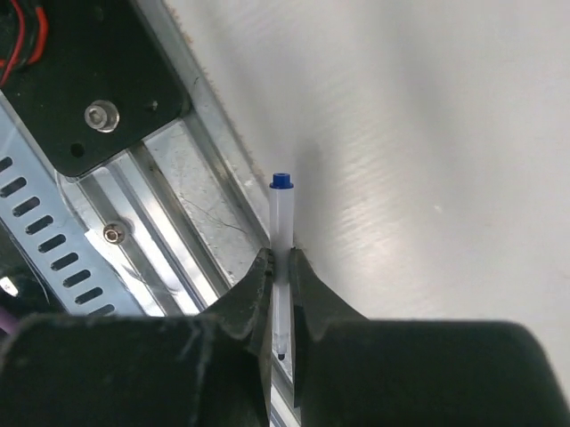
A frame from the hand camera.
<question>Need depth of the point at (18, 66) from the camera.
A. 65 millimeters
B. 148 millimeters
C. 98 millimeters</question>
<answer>B</answer>
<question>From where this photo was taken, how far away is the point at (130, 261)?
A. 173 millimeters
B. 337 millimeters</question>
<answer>A</answer>
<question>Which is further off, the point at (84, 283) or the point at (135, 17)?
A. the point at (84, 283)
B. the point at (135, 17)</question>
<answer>A</answer>
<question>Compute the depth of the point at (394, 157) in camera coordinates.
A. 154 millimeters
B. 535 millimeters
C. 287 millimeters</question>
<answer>A</answer>
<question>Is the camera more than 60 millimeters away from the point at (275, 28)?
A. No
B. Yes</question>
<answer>B</answer>
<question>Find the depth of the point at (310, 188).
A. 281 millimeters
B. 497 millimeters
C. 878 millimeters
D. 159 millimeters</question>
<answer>D</answer>
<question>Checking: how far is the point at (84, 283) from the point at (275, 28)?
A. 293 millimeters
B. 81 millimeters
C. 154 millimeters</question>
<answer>C</answer>
